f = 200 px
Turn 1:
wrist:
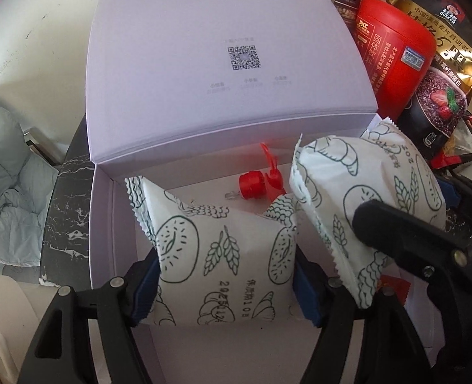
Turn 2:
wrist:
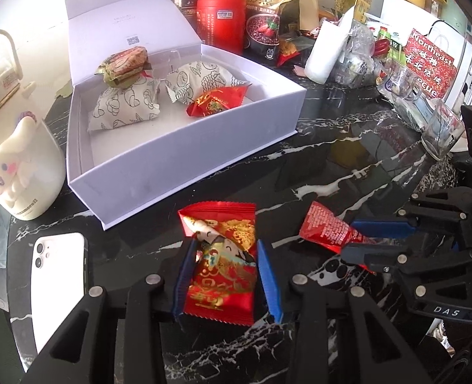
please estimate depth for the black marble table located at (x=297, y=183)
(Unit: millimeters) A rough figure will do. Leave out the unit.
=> 180
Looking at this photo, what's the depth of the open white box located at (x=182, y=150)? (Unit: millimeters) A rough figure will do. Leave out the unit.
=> 136
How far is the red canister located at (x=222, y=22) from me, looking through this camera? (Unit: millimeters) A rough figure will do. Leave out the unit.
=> 274
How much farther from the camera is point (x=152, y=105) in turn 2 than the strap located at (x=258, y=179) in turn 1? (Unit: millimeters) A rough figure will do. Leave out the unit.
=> 55
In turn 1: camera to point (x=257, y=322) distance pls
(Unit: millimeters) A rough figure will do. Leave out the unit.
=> 115
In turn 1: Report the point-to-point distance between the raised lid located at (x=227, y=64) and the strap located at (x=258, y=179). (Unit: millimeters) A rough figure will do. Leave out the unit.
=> 81
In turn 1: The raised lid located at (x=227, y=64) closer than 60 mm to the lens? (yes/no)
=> No
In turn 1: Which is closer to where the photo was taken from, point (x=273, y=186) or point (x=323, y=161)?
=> point (x=323, y=161)
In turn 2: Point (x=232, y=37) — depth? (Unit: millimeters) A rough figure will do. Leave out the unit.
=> 309
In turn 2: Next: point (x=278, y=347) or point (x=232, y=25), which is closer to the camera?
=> point (x=278, y=347)
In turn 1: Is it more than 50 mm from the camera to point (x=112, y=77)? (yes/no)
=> Yes
